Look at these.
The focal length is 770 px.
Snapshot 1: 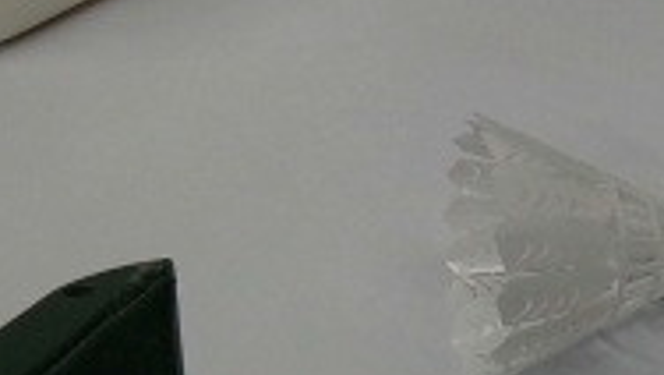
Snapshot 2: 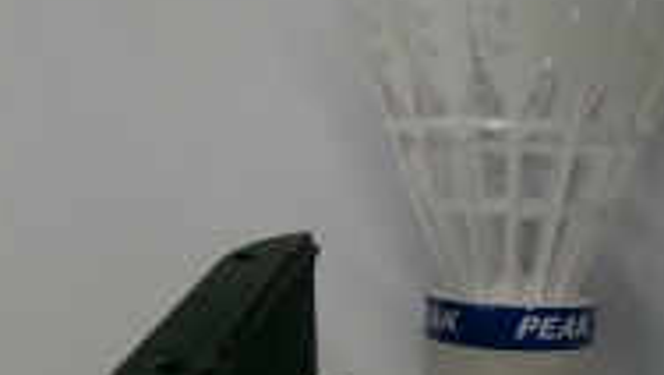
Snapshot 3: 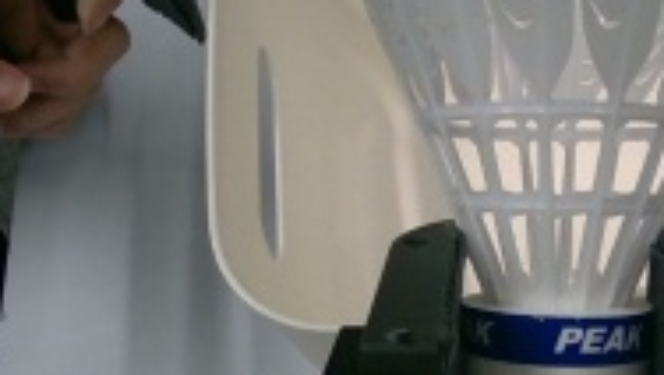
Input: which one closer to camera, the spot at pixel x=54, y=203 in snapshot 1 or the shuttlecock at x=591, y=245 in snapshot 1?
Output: That would be the shuttlecock at x=591, y=245 in snapshot 1.
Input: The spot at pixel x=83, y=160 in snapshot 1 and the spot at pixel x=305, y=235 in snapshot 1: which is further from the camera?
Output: The spot at pixel x=83, y=160 in snapshot 1 is deeper.
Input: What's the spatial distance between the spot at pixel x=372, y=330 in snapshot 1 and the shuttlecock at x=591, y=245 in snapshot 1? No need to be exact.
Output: Best guess: 64 millimeters.
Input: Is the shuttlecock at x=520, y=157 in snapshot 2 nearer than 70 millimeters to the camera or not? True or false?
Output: false
